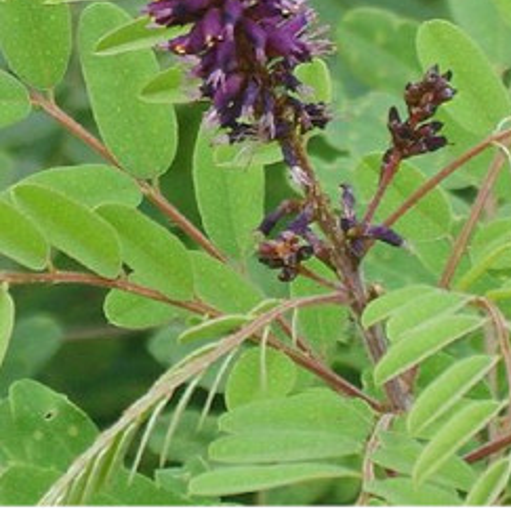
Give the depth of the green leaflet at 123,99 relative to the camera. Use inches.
25.1in.

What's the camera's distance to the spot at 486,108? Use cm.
63.5cm.

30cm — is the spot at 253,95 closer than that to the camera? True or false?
False.

